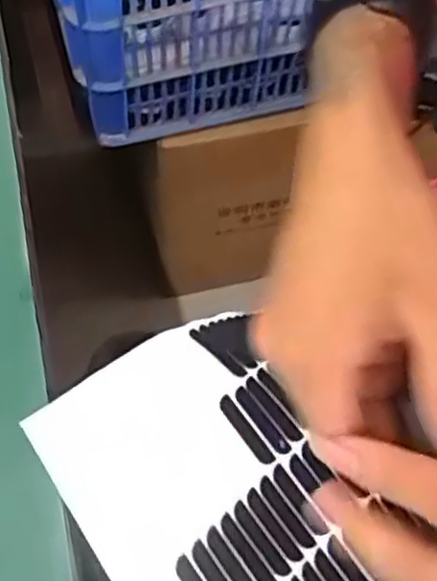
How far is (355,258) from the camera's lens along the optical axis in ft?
0.866

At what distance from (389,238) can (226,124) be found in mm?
598

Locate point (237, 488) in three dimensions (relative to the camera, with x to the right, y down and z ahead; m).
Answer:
(0.008, 0.090, 0.340)

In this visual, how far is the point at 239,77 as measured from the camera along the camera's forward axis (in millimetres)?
784

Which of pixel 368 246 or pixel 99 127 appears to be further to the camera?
pixel 99 127

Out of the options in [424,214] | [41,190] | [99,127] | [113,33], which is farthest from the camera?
[41,190]

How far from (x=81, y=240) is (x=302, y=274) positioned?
2.748ft

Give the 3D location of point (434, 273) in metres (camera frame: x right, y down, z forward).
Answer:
(0.076, -0.007, 0.260)

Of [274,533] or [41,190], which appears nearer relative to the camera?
[274,533]

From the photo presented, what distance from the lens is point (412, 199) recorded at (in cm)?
26.0

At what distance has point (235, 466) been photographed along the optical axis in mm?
343

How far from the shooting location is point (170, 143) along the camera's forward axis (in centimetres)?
81.9

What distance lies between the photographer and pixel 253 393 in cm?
36.0

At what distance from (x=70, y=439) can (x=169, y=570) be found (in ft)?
0.226

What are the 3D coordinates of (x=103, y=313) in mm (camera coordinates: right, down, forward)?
(-180, 35, 1098)

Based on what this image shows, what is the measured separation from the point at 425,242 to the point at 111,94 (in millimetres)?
560

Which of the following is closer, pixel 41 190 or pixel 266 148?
pixel 266 148

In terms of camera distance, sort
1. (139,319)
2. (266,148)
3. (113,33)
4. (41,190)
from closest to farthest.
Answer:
(113,33)
(266,148)
(41,190)
(139,319)

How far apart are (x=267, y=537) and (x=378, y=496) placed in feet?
0.322

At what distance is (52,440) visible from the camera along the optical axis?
0.319m

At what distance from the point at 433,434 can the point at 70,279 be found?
34.37 inches

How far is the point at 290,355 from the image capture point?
0.270 meters

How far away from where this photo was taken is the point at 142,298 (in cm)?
112.0
